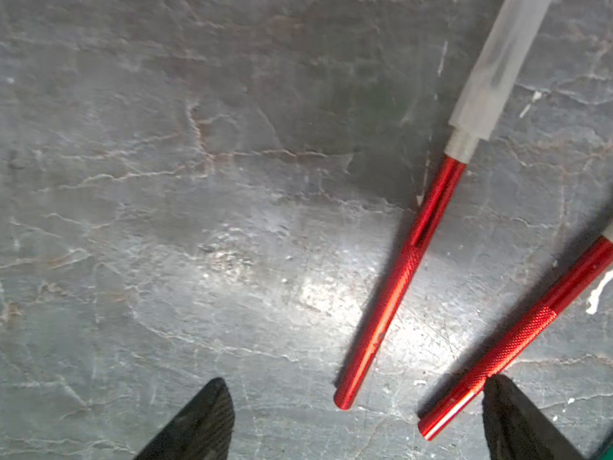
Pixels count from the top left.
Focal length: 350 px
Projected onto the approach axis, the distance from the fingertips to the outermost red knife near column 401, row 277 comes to 3.1 centimeters.
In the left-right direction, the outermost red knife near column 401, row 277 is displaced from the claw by 1.4 centimeters to the right.
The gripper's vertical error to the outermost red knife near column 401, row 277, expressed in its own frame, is 1.5 centimeters up.
